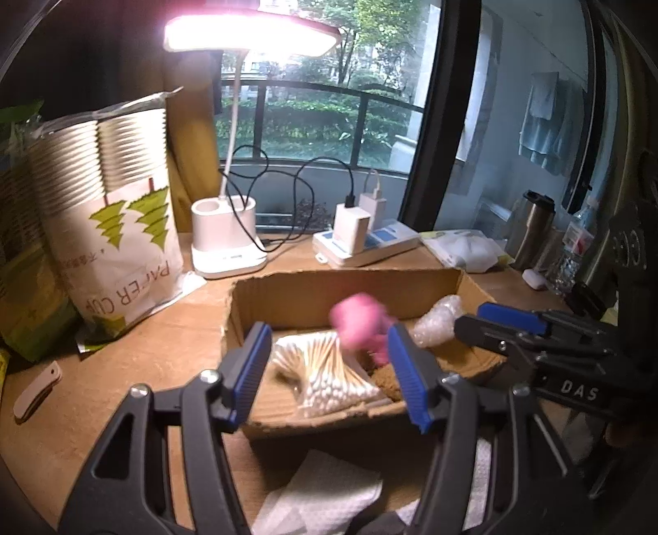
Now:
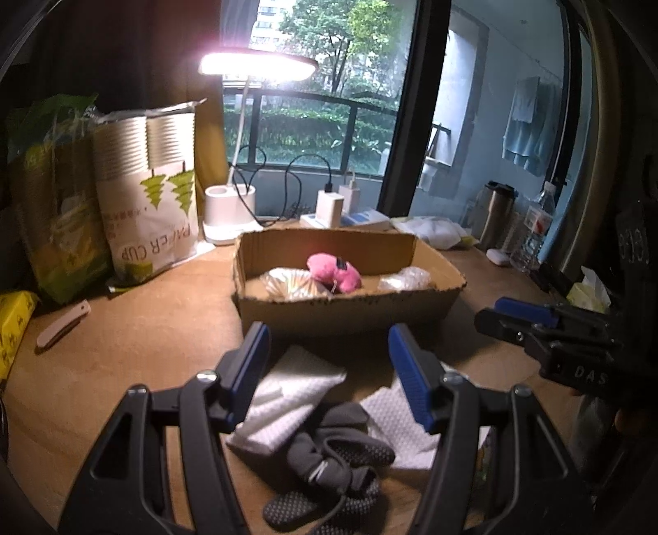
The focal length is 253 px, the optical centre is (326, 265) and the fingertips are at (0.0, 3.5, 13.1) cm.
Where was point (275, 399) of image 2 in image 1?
[296, 531]
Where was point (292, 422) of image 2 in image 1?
out of view
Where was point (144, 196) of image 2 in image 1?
[98, 234]
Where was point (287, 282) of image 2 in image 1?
[303, 358]
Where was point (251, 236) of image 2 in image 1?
[249, 284]
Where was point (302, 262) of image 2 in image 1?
[321, 312]
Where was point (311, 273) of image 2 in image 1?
[334, 336]
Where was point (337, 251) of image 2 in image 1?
[367, 295]
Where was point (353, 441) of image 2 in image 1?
out of view
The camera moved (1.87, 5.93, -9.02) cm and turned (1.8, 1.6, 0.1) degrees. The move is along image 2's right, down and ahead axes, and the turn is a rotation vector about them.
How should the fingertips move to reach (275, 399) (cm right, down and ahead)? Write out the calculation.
Same point in image 1: (296, 531)
Lens distortion: too large to triangulate
Depth ≈ 16.5 cm
Right of the camera ≈ -3.7 cm
Down from the camera ≈ 9.9 cm
Offset = (right, down, depth) − fingertips = (-3.7, 9.9, 16.5) − (0.0, 3.5, 13.1) = (-3.7, 6.4, 3.4) cm
Between the fingers? no
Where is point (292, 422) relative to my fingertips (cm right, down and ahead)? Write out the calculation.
Same point in image 1: out of view, so can't triangulate
Depth ≈ 15.3 cm
Right of the camera ≈ -2.4 cm
Down from the camera ≈ 11.2 cm
Offset = (right, down, depth) − fingertips = (-2.4, 11.2, 15.3) − (0.0, 3.5, 13.1) = (-2.4, 7.7, 2.2) cm
Between the fingers? no
